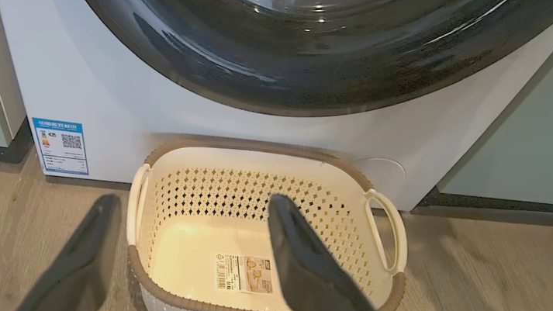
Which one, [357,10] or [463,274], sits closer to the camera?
[357,10]

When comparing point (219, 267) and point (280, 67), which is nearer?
point (280, 67)

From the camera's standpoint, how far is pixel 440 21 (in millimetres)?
378

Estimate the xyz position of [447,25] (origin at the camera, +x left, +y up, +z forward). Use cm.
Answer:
(-15.2, 11.7, 37.9)

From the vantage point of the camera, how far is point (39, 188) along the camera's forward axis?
545 millimetres

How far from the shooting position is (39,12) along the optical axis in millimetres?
344

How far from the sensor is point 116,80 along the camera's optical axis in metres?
0.417

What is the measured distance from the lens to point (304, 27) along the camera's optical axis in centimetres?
37.9

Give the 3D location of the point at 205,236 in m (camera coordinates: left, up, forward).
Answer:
(0.103, -0.119, 0.556)

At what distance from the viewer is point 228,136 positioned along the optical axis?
0.502 m

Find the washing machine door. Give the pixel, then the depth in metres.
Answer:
[244,59], 0.379 metres

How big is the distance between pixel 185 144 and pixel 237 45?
0.546 feet

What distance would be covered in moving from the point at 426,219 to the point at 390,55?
395 mm

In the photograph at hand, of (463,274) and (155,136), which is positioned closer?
(155,136)

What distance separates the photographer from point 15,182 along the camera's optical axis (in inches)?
21.34

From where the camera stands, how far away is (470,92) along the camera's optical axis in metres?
0.485

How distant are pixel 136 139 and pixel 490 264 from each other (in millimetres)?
585

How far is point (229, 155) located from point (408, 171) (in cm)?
25.7
